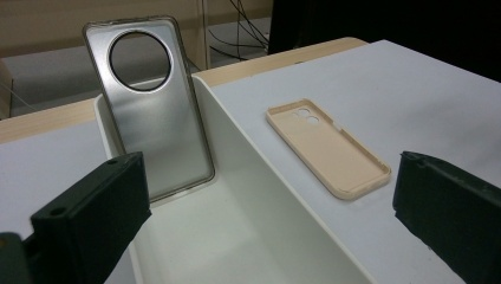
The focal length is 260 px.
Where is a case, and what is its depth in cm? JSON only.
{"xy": [349, 168], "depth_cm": 29.9}
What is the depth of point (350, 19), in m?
1.262
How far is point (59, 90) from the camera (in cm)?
162.9
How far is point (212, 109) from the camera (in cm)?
24.1
